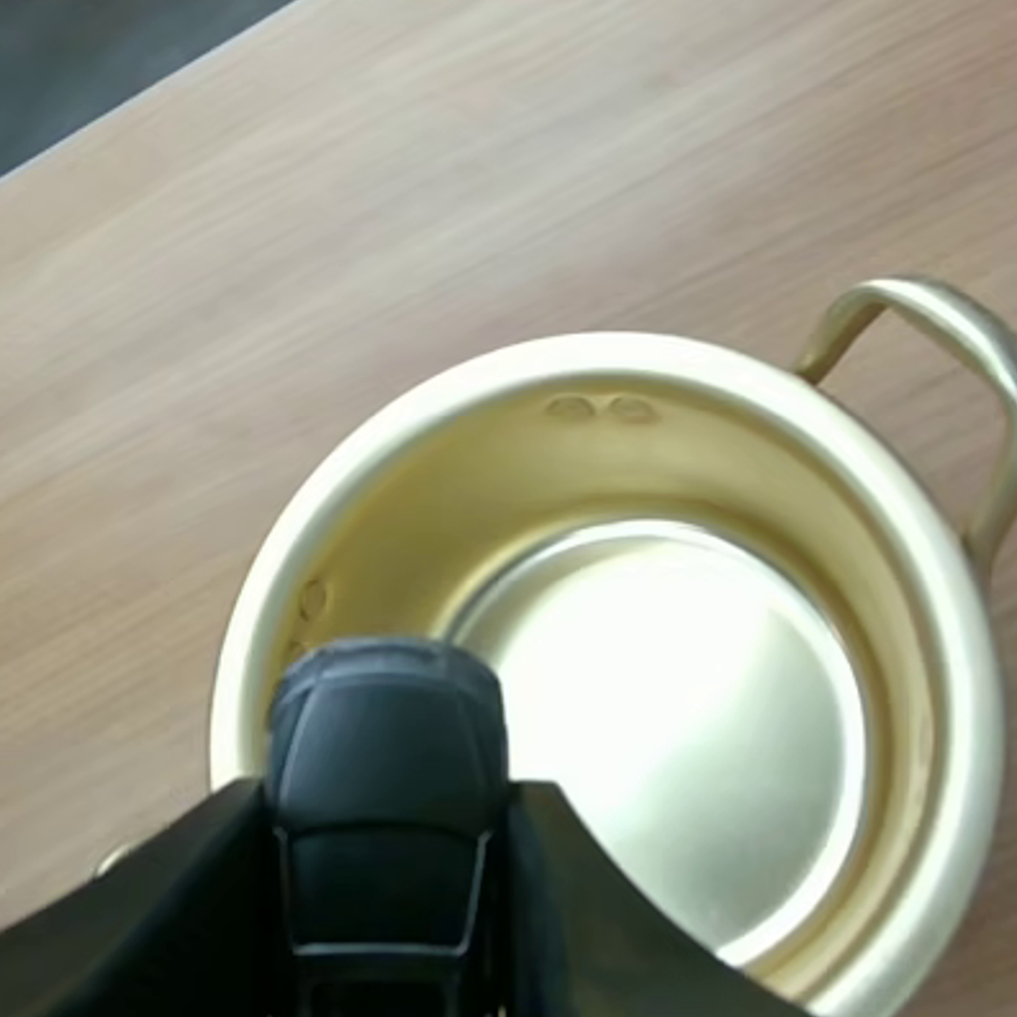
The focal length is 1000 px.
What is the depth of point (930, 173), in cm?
29.3
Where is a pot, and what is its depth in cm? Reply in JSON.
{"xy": [722, 604], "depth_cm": 26.8}
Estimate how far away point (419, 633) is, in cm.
28.0
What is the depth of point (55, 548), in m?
0.357
